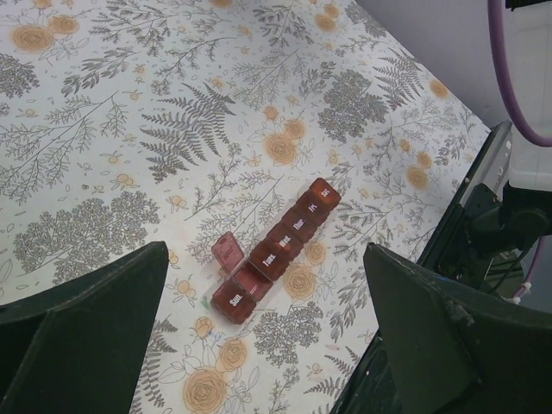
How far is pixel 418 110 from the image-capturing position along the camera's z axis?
56.7 centimetres

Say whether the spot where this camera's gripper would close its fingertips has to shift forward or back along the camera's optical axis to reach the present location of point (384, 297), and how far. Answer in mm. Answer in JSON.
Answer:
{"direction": "back", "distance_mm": 23}

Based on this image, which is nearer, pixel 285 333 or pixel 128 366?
pixel 128 366

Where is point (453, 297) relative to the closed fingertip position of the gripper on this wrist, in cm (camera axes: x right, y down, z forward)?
(4.8, 0.4, -6.4)

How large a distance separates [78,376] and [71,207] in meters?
0.293

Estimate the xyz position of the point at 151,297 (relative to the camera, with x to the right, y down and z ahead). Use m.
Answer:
(-0.046, 0.034, 0.131)

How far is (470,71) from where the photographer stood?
613 mm

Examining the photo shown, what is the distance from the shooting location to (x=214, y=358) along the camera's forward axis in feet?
1.064

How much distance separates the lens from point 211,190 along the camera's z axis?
15.26 inches

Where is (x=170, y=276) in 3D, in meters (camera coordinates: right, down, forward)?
(-0.099, 0.066, 0.339)

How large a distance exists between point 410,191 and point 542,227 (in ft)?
0.527

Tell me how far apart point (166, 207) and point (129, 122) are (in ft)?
0.361

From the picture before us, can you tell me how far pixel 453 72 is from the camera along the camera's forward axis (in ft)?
2.062

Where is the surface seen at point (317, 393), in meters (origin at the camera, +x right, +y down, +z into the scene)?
(0.050, 0.188, 0.344)

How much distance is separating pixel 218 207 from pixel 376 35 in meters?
0.458

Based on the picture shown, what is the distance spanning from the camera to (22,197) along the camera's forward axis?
319mm

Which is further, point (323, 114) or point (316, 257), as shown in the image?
point (323, 114)

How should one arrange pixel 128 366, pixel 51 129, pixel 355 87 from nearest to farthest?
pixel 128 366 → pixel 51 129 → pixel 355 87

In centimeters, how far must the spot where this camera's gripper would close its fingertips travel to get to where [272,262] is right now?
20.9

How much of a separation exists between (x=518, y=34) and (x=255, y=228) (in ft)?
1.035

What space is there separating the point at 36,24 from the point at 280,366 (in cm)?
47.2

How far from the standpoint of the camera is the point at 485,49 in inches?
22.76

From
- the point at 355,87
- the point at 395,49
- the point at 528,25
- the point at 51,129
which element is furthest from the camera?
the point at 395,49

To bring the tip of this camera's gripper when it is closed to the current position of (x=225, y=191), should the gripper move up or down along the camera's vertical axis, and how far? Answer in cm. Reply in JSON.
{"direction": "up", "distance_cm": 4.0}

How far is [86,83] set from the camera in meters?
0.384

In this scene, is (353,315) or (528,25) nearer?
(528,25)

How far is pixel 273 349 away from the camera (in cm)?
34.6
